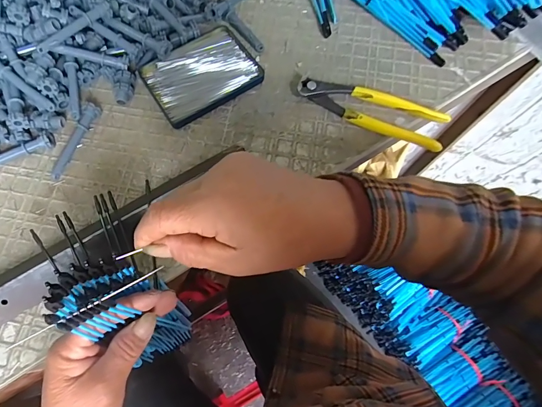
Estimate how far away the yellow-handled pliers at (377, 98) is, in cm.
39.6
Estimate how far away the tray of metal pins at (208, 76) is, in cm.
42.9
